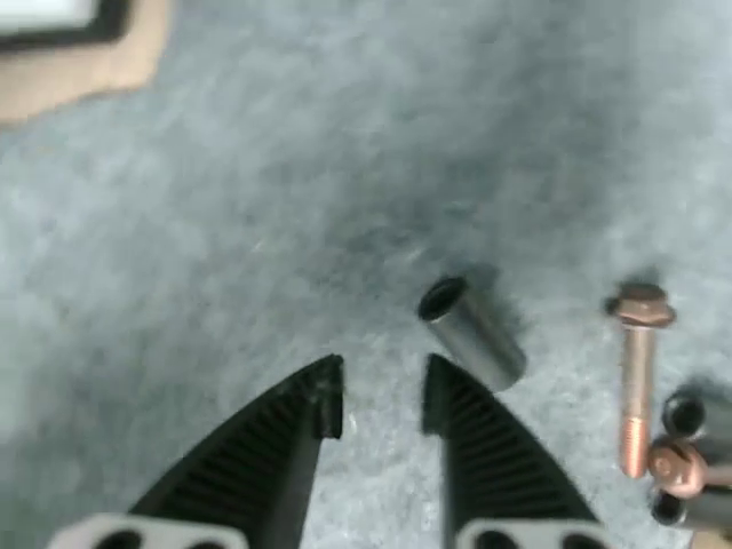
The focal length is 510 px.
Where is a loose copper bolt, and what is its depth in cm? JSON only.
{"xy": [637, 371], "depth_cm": 17.7}
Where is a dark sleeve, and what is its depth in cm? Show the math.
Location: (471, 332)
Edges: (433, 284), (514, 382)
Size in pixels = sqrt((514 - 433)**2 + (382 - 284)**2) = 127 px
Real size ~ 3.9 cm
Distance from the camera = focal length * real size / size in pixels = 510 * 3.9 / 127 = 15.7 cm
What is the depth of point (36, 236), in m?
0.13
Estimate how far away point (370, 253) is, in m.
0.15
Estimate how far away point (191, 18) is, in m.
0.12
